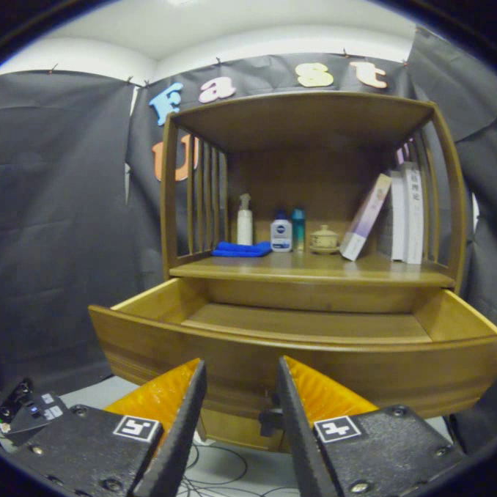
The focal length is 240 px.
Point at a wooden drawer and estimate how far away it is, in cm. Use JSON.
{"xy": [388, 360], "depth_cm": 16.1}
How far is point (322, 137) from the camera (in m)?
0.53
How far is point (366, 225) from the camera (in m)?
0.47
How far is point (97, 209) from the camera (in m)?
1.01
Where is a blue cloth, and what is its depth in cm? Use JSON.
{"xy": [228, 250], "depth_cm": 62.5}
